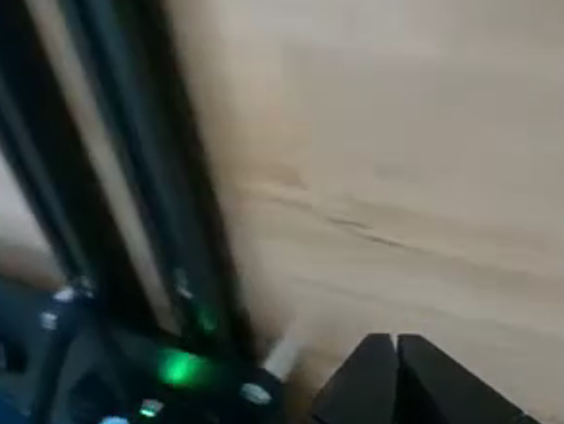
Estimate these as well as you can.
In this image, the depth of pixel x=64, y=87 is roughly 221 mm.
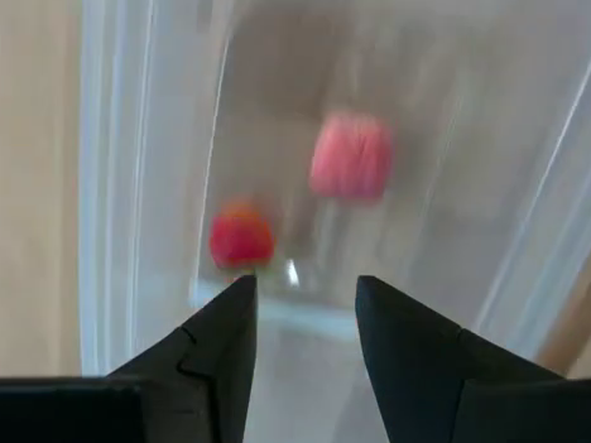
In this image, the depth of pixel x=221, y=110 is roughly 135 mm.
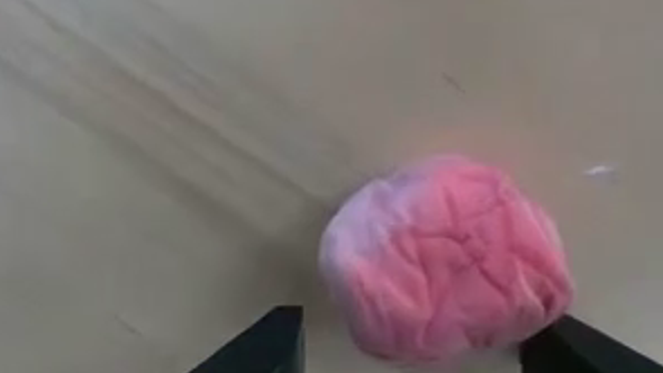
In this image, the depth of pixel x=23, y=142 is roughly 108 mm.
